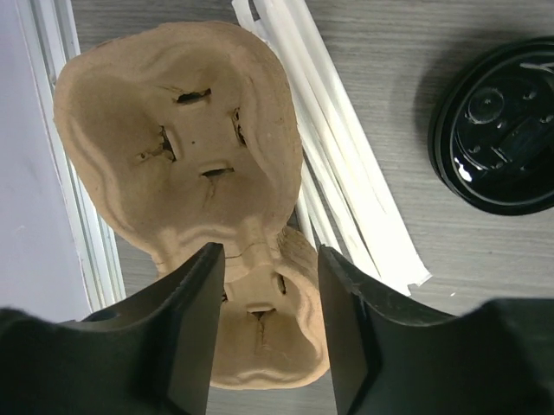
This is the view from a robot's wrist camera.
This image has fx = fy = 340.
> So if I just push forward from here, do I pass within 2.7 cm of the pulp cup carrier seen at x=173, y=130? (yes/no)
no
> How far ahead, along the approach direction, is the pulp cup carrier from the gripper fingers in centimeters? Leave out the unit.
7.1
